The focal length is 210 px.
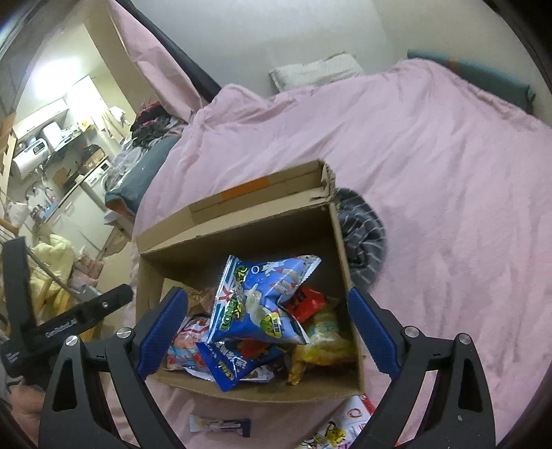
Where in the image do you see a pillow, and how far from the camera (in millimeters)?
(317, 71), 1106 millimeters

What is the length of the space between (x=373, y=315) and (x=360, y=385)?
4.12 inches

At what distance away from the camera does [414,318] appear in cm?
20.3

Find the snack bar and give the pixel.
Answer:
(219, 423)

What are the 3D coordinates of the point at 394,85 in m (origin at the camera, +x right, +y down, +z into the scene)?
(0.552, -0.627, 0.644)

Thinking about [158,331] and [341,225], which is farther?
[341,225]

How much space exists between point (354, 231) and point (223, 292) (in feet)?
0.620

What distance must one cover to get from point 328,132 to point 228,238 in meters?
0.473

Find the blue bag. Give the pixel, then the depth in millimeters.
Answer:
(262,293), 172 millimeters

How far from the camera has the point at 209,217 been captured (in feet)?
1.407

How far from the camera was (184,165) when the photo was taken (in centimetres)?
61.8

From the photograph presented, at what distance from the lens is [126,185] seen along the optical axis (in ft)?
1.623

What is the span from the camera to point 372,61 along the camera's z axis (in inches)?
41.09

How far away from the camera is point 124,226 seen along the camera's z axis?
0.883m

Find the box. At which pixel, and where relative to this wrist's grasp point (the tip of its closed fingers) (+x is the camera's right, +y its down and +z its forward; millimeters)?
(258,389), offset (-10, 131, 48)

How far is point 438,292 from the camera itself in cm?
20.3

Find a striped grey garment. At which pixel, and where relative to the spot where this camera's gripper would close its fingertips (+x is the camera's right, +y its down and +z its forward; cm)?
(362, 241), offset (12.9, -2.0, 14.3)

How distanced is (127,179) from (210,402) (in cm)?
58.9

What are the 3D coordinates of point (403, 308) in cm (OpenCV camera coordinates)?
(17.5, 10.2, 21.9)

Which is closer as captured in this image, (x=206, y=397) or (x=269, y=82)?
(x=206, y=397)

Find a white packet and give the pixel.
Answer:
(344, 424)

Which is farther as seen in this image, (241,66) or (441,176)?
(241,66)

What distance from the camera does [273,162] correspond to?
23.18 inches
